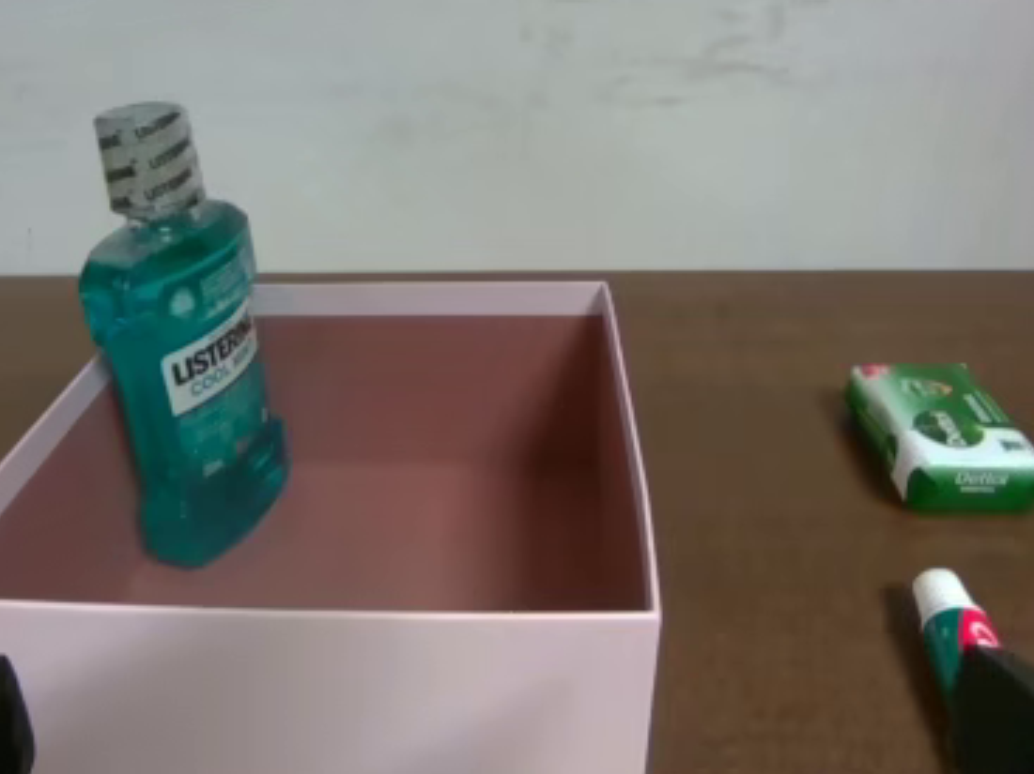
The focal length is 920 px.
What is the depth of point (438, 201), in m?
0.62
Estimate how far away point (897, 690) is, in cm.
30.6
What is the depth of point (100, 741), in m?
0.25
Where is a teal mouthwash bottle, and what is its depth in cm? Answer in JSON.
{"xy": [170, 271], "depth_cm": 31.3}
